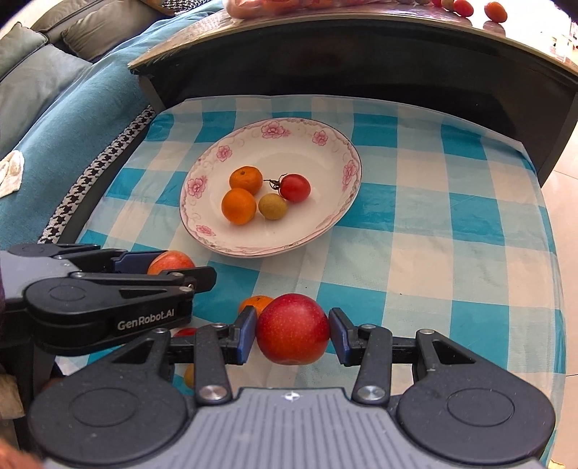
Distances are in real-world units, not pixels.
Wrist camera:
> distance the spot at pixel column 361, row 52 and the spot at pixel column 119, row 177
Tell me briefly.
They're about 38.2 cm apart.
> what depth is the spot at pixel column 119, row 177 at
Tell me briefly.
Looks like 34.9 cm.
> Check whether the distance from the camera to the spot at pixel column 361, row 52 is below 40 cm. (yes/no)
Yes
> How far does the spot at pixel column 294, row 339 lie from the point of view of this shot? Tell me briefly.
It's 12.3 cm away.
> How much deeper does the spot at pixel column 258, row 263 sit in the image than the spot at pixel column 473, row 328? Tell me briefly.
by 7.5 cm
